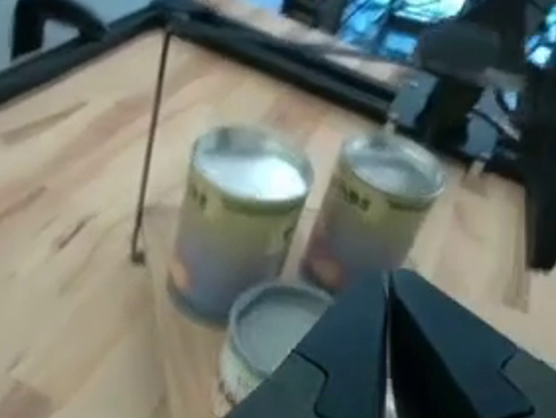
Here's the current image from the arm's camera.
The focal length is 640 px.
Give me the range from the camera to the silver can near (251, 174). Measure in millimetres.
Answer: In camera coordinates, the silver can near (251, 174) has a depth of 339 millimetres.
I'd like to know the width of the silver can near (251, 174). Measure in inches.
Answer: The true width of the silver can near (251, 174) is 2.5 inches.
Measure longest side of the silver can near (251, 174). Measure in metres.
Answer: Along its longest axis, the silver can near (251, 174) measures 0.114 metres.
